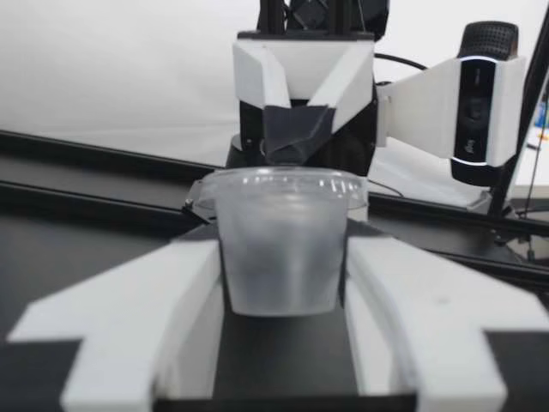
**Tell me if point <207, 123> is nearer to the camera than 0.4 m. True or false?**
False

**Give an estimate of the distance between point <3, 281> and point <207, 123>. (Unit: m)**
It's about 0.52 m.

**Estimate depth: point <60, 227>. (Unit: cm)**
I'd estimate 55 cm.

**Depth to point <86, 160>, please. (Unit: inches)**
29 in from the camera.

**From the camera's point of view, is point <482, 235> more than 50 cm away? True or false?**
True

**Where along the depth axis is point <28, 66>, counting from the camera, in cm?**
It's about 79 cm away.

